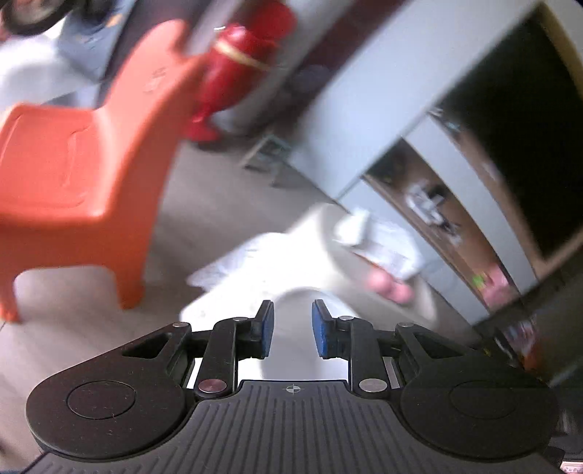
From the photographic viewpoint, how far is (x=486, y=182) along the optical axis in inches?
54.83

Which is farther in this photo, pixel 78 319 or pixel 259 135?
pixel 259 135

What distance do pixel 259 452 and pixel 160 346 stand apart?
0.184ft

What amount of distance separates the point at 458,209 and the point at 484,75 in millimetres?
980

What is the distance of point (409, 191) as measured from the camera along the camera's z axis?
172.4 cm

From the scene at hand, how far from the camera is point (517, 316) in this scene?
6.123ft

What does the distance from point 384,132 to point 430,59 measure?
482mm

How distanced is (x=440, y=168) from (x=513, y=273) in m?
1.12

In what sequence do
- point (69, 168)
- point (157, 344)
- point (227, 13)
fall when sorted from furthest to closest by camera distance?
1. point (227, 13)
2. point (69, 168)
3. point (157, 344)

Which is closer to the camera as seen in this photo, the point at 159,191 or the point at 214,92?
the point at 159,191

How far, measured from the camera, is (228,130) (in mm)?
1311

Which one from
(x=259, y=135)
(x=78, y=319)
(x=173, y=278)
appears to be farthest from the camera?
(x=259, y=135)

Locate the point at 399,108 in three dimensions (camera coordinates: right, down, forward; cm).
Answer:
(54.1, -67.4, 120.3)

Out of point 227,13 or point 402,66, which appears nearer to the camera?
point 227,13

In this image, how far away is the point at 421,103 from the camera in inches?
45.35

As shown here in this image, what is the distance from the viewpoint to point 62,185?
0.31 metres

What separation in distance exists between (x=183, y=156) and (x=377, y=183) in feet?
3.50

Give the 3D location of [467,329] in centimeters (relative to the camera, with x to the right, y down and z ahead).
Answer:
(145.3, 73.7, 184.7)

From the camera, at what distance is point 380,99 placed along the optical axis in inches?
47.21

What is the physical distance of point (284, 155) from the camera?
47.79 inches

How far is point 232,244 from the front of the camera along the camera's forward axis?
903 mm

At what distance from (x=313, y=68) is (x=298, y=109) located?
0.892ft

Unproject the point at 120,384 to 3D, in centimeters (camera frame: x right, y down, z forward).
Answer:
(-4.4, 3.7, 5.2)
